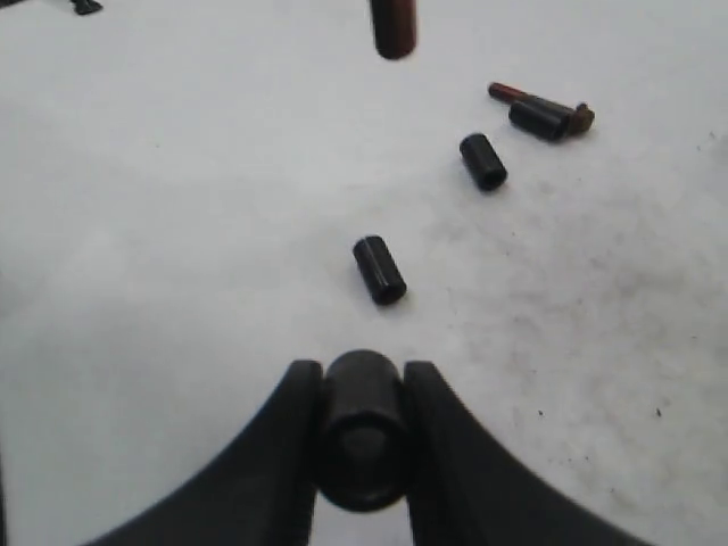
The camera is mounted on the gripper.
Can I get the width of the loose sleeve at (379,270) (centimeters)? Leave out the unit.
1.8
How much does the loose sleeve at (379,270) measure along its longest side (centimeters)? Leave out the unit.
3.9
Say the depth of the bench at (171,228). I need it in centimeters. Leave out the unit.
32.7
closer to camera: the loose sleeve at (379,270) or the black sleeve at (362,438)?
black sleeve
